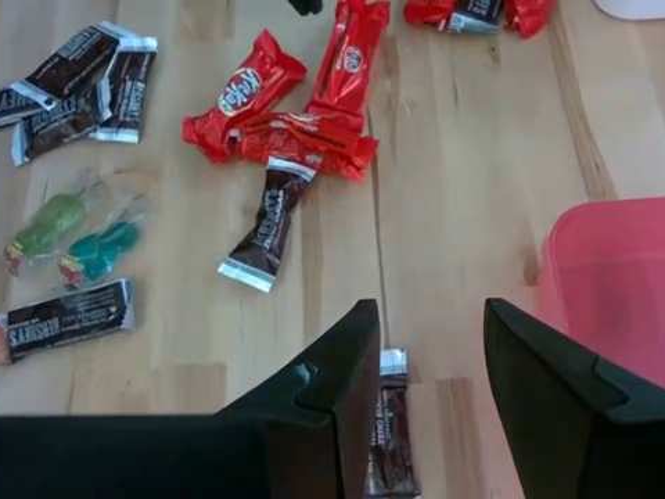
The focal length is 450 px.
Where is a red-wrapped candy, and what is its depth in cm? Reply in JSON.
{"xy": [268, 75], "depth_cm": 27.5}
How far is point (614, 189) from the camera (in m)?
0.254
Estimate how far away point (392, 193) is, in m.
0.264
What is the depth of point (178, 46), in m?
0.307
